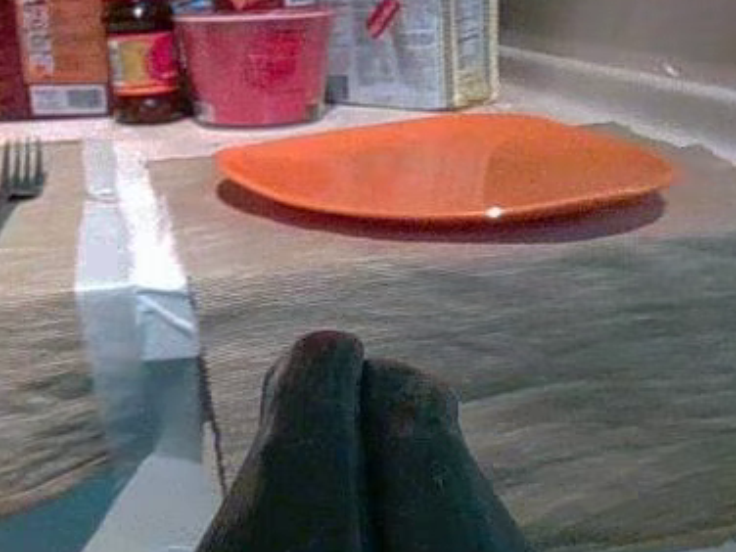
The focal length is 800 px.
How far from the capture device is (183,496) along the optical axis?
369 millimetres

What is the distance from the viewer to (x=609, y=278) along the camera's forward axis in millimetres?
366

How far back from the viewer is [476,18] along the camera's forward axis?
2.207 ft

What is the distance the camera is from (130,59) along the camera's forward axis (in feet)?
2.095

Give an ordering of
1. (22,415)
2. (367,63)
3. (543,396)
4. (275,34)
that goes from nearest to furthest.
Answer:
(22,415), (543,396), (275,34), (367,63)

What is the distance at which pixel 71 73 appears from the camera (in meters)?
0.677

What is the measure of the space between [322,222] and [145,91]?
34.0 centimetres

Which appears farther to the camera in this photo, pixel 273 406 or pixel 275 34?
pixel 275 34

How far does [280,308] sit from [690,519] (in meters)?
0.276

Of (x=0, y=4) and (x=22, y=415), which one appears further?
(x=0, y=4)

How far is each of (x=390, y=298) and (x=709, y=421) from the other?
0.637ft

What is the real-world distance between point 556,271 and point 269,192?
0.450ft

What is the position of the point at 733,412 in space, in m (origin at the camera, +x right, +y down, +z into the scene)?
(0.187, 0.070, 0.418)

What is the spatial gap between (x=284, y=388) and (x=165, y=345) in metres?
0.247

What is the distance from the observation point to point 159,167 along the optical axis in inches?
19.46

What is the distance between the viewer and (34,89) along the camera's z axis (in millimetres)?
677

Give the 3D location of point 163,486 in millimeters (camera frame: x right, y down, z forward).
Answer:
(-98, 101, 365)

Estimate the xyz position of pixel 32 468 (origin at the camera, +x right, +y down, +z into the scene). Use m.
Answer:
(-0.142, 0.081, 0.314)

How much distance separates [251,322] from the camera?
1.061ft

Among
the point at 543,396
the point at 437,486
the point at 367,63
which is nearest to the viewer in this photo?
the point at 437,486

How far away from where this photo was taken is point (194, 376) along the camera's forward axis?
13.13 inches

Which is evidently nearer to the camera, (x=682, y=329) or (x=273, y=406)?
(x=273, y=406)

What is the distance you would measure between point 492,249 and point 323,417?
27.8 centimetres
